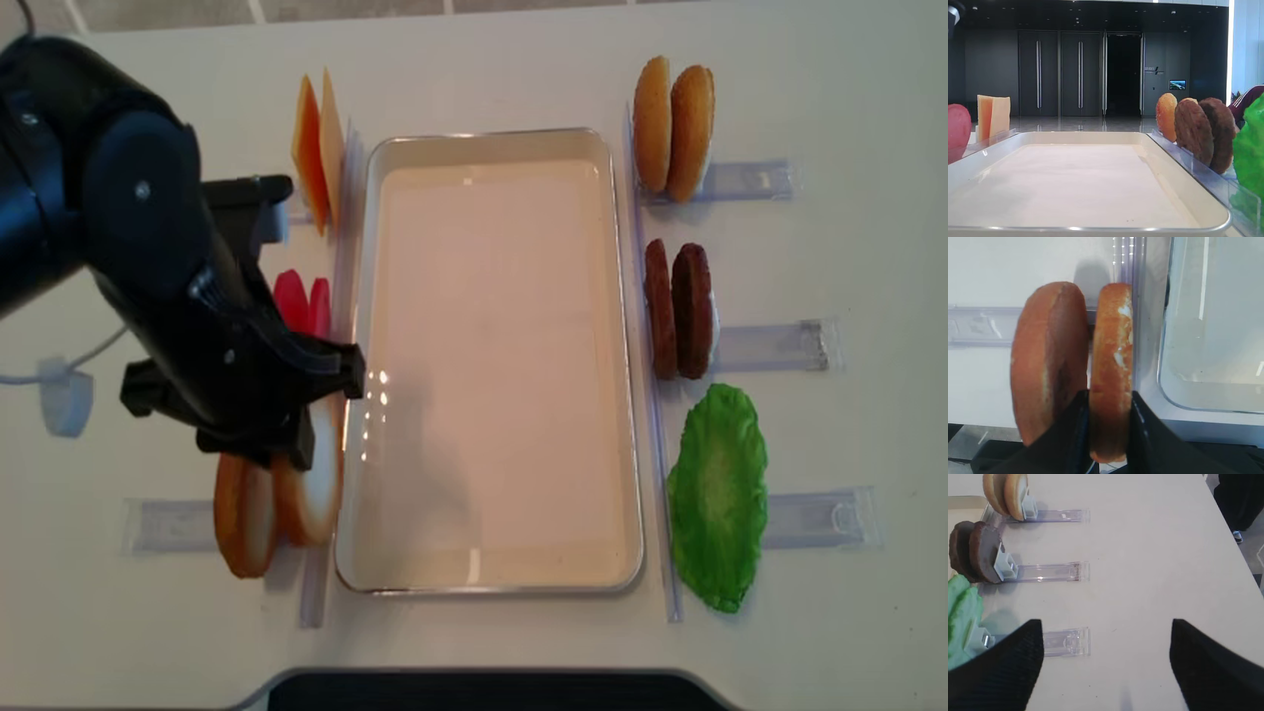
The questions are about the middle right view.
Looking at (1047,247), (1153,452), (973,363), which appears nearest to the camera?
(1153,452)

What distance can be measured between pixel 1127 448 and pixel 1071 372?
0.162ft

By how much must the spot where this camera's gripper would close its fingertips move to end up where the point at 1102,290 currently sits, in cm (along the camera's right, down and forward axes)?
(-0.3, -5.5, 0.2)

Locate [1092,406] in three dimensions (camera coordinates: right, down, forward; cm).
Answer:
(-0.6, 2.6, 9.9)

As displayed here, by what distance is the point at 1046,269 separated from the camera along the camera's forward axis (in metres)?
0.176

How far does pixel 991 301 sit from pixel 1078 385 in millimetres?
105

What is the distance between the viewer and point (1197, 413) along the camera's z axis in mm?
219

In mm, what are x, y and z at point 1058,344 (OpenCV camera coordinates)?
(-22, 0, 112)

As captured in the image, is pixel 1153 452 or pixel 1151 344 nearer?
pixel 1153 452

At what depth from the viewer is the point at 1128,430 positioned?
10.0 centimetres

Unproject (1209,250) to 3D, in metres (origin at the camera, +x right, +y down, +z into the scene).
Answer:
(0.067, -0.061, 0.157)

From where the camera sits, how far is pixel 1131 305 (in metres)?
0.114

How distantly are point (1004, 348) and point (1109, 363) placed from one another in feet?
0.477

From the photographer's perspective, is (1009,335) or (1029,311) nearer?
(1029,311)

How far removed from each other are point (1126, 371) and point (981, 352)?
16.9cm

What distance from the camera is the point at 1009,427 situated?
0.836 feet

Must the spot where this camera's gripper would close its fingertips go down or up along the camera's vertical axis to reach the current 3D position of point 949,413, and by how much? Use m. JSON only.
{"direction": "down", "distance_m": 0.045}

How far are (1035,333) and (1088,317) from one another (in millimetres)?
82

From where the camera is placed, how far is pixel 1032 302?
0.375 ft

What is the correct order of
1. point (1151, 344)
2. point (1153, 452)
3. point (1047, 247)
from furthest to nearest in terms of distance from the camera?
point (1151, 344) > point (1047, 247) > point (1153, 452)

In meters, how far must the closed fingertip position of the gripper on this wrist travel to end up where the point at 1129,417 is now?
0.025

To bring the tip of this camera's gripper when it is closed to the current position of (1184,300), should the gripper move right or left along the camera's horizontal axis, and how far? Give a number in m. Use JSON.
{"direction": "right", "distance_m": 0.055}

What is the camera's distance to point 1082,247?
166mm

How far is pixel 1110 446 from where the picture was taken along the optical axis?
0.334 ft

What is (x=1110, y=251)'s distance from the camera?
0.541ft

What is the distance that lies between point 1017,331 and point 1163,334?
0.115 metres
